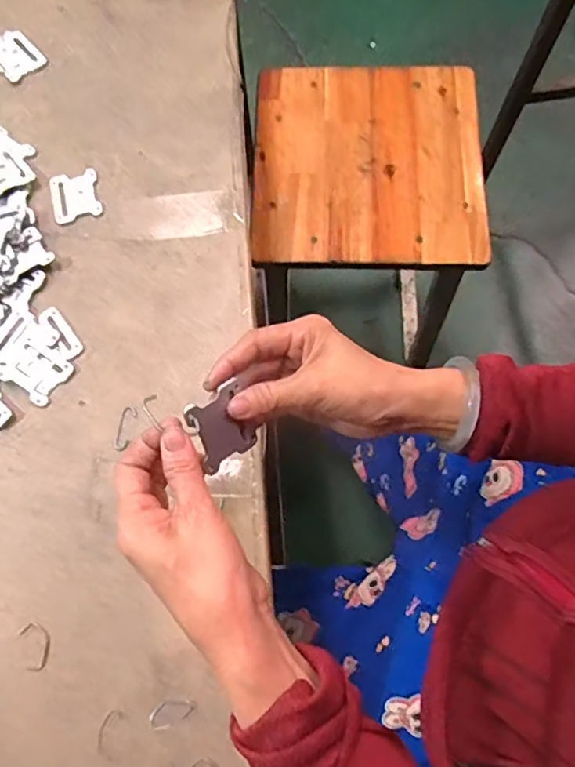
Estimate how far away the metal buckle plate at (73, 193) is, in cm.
52.9
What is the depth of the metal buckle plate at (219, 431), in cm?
35.5
